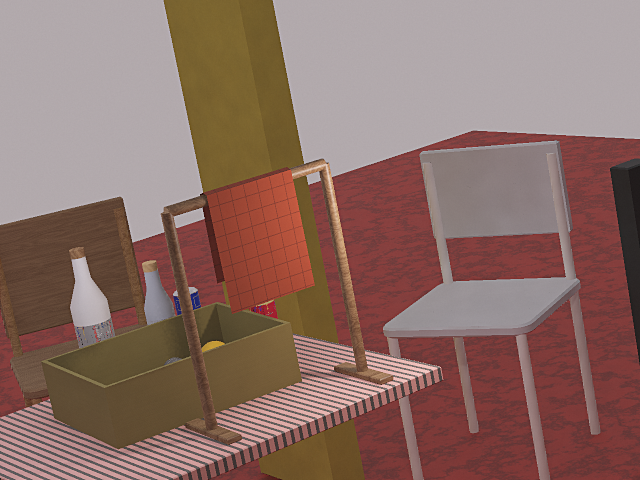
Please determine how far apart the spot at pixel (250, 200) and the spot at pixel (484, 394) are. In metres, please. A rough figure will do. 2.5
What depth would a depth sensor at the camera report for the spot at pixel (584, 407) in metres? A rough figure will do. 5.2
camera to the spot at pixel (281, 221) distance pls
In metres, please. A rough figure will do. 3.2
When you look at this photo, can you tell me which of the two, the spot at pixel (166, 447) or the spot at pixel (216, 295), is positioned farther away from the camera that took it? spot at pixel (216, 295)
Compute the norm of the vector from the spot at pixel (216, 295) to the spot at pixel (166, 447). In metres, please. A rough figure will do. 4.1
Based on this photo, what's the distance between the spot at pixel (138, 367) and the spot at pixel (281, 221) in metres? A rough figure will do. 0.5
